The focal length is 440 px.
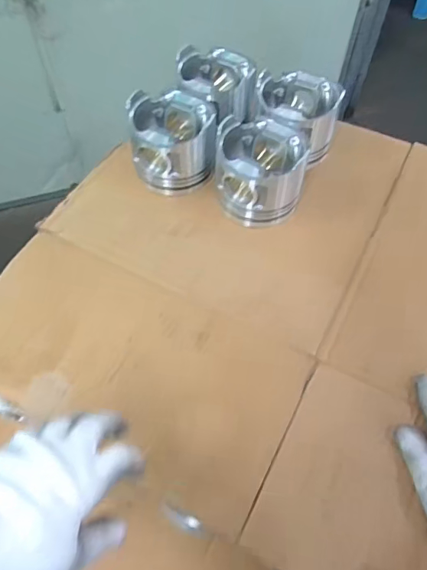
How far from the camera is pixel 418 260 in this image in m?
0.53

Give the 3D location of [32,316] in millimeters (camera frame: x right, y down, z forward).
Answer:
(-213, 37, 518)

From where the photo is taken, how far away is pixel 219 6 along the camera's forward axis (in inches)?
46.50

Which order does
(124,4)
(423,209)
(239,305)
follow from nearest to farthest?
(239,305) < (423,209) < (124,4)

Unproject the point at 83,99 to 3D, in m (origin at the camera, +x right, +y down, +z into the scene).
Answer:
(-0.381, -0.542, 1.284)

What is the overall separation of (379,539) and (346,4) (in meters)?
1.36

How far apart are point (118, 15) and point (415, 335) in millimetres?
1111

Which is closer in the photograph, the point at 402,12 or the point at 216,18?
the point at 216,18

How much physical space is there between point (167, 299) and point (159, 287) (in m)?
0.02

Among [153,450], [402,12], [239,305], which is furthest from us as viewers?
[402,12]

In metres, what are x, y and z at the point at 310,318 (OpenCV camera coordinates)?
(0.110, 0.038, 0.497)

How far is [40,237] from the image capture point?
0.55 m

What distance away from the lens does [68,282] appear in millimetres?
534

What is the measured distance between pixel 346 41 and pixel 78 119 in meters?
0.85

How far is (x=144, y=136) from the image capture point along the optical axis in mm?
549

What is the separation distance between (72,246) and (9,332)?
0.417 ft

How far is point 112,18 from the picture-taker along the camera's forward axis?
3.769 feet

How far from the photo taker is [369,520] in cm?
40.6

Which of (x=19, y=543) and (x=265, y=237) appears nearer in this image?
(x=19, y=543)

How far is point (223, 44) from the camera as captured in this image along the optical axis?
1.24 meters

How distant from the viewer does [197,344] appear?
1.626ft

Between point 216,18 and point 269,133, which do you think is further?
point 216,18

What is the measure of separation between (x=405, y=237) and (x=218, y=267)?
240mm
